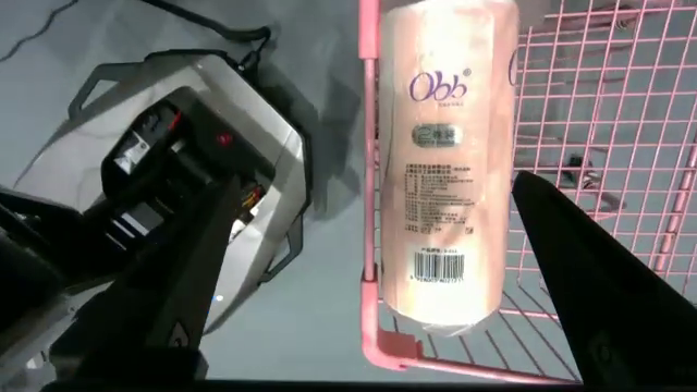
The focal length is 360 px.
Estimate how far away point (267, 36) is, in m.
0.801
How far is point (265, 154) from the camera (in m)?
0.745
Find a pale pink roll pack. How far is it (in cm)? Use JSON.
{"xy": [437, 163], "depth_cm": 19.3}
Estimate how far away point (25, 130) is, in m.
1.030
